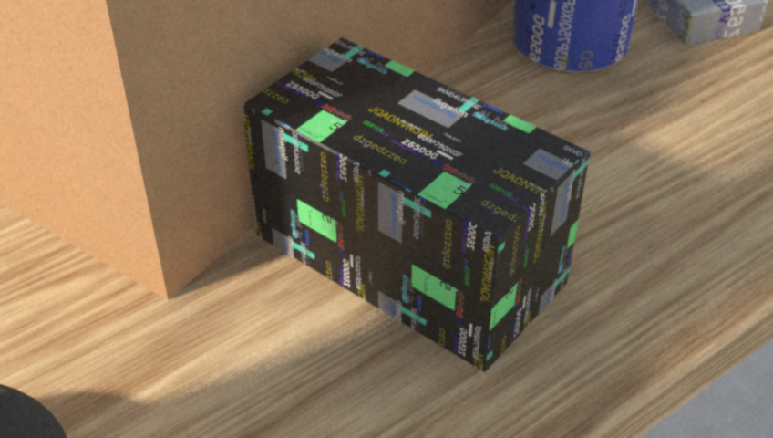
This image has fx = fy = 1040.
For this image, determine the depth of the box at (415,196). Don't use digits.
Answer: Three hundred eighty-seven millimetres.
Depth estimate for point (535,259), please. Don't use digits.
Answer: Four hundred ten millimetres.
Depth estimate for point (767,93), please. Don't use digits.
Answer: Five hundred sixty millimetres.
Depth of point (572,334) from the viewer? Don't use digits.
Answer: Four hundred thirty-seven millimetres.
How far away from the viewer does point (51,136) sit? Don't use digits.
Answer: Four hundred twenty-six millimetres.
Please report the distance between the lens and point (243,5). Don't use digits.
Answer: Four hundred eleven millimetres.
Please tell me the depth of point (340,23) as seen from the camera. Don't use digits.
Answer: Four hundred seventy-six millimetres.
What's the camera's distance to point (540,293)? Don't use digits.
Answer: Four hundred thirty-three millimetres.
